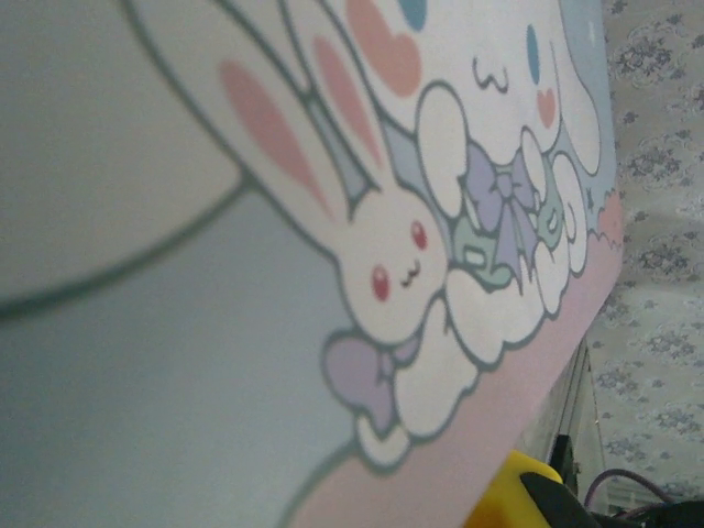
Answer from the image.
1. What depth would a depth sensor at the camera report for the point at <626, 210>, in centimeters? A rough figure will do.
The distance between the lens and the point at <626, 210> is 52 cm.
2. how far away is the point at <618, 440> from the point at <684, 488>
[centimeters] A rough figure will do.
A straight line from the point at <684, 488> to the point at <618, 440> would be 10 cm long.
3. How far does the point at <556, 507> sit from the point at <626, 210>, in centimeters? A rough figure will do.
The estimated distance from the point at <556, 507> to the point at <626, 210> is 56 cm.
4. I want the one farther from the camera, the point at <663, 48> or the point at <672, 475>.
Of the point at <663, 48> and the point at <672, 475>, the one sitting further away is the point at <672, 475>.
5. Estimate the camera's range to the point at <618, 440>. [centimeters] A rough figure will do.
The distance between the lens and the point at <618, 440> is 63 cm.
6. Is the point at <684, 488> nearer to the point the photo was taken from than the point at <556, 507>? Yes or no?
No
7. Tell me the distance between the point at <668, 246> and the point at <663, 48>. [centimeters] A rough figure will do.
The segment joining the point at <668, 246> and the point at <663, 48> has a length of 22 cm.
